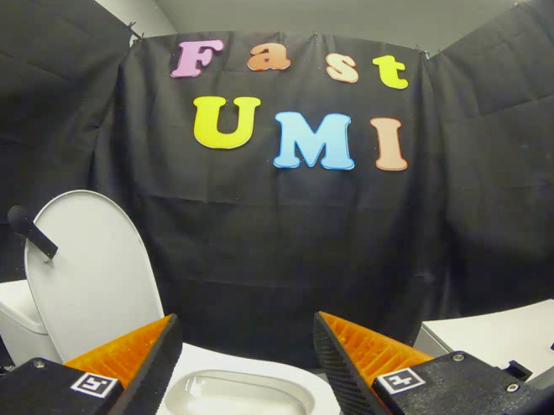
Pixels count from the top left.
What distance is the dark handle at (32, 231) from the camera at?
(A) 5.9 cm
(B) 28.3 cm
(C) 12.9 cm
(B) 28.3 cm
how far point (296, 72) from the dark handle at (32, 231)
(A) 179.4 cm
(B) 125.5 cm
(B) 125.5 cm
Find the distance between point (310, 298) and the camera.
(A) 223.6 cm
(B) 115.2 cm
(B) 115.2 cm
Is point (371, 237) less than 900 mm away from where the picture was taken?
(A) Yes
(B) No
(B) No
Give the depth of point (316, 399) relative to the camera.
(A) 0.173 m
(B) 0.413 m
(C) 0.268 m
(B) 0.413 m
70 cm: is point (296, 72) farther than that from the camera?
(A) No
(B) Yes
(B) Yes
